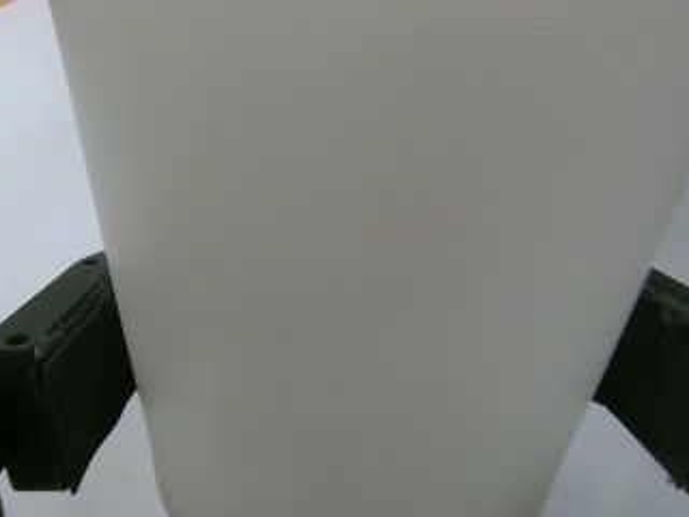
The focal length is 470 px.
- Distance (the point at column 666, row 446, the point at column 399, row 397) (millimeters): 48
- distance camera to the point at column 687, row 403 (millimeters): 74
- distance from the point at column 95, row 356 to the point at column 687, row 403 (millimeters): 92
